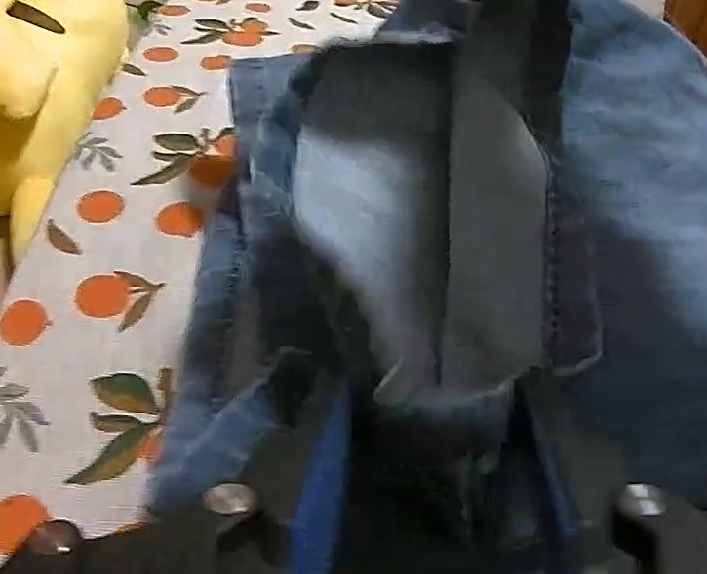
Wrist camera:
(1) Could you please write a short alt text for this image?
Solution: A gripper reaches towards blue denim lying on a fabric printed with oranges and leaves, beside a yellow plush toy.
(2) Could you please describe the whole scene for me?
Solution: A dark gripper with silver screws and blue strips reaches in from the bottom of the view towards a piece of blue denim, part of which is folded or raised between its jaws. The denim lies on a pale fabric patterned with oranges and leaves, and a yellow plush toy is at the upper left. The picture is somewhat blurry, especially around the denim.
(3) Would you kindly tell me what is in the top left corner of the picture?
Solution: A yellow plush toy
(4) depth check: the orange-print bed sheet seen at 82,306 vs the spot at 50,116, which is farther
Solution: the spot at 50,116
